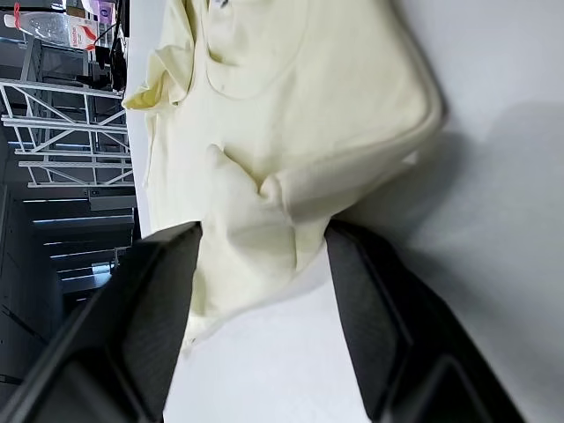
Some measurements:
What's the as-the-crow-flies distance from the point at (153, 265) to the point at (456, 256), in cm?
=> 7.6 cm
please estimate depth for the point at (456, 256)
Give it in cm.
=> 6.9 cm
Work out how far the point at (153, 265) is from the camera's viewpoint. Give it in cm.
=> 6.4 cm
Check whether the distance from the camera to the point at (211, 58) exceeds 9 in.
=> No
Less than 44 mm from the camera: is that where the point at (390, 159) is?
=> No
